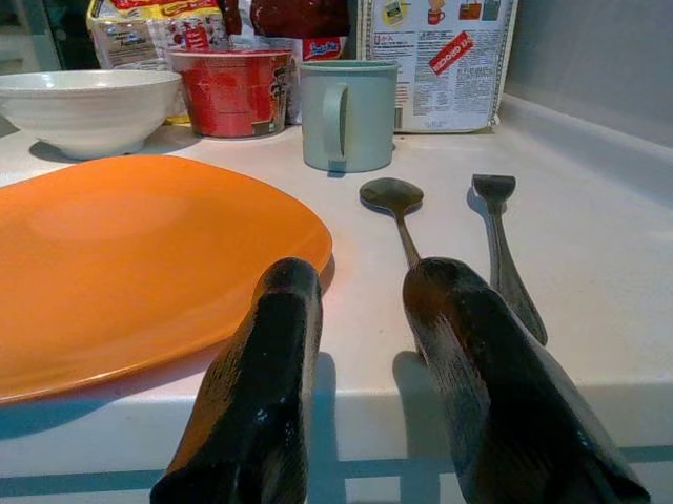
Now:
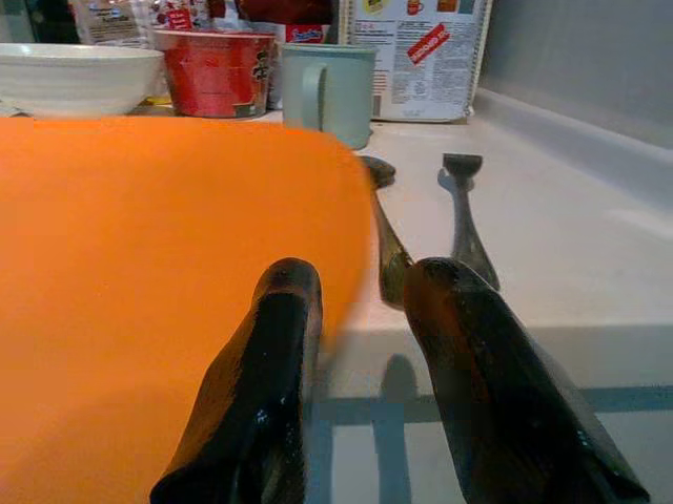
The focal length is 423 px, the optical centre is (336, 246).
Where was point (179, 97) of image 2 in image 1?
[197, 117]
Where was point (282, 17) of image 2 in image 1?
[299, 31]
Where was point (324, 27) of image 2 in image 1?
[341, 39]
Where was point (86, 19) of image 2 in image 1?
[105, 43]
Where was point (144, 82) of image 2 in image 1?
[162, 105]
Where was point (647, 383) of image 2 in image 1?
out of view
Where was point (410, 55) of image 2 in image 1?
[432, 65]
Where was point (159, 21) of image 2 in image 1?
[176, 41]
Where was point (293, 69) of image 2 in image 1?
[313, 90]
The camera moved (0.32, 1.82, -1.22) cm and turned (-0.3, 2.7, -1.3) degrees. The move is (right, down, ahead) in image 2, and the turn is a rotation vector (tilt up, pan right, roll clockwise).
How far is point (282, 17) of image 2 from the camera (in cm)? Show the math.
Match in image 1: (299, 31)
Lens distortion: small
Corrected for the turn = (299, 31) rotated by (0.3, -2.7, 1.3) degrees = (284, 26)
Parallax in y = 26 − 17 = 9 px, too small to triangulate
Estimated depth ≈ 49.2 cm
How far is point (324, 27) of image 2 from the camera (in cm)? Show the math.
Match in image 1: (341, 39)
Lens distortion: small
Corrected for the turn = (341, 39) rotated by (0.3, -2.7, 1.3) degrees = (326, 36)
Parallax in y = 36 − 27 = 9 px, too small to triangulate
Estimated depth ≈ 52.5 cm
